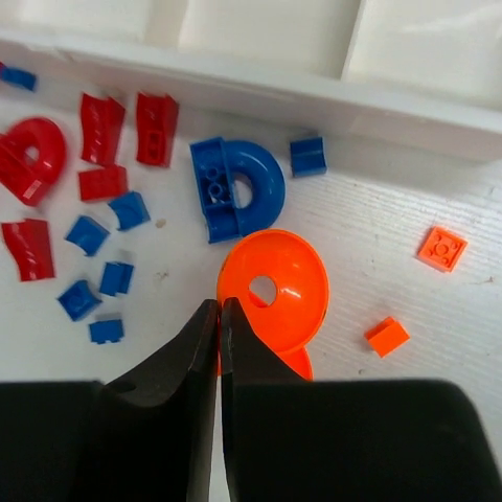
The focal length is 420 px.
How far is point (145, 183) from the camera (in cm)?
21.7
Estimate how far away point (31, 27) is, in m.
0.226
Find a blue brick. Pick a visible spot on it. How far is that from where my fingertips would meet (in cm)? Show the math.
Where the fingertips would meet: at (221, 307), depth ~ 14.9 cm
Blue brick: at (86, 234), depth ~ 21.4 cm
Ahead = object depth - fingertip depth = 21.4 - 14.9 = 6.5 cm
Right of the fingertips ~ -7.3 cm
Down from the fingertips ~ -2.9 cm
Straight-line distance = sqrt(ahead**2 + right**2 + down**2) = sqrt(6.5**2 + (-7.3)**2 + (-2.9)**2) = 10.2 cm
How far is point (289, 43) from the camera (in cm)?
20.2
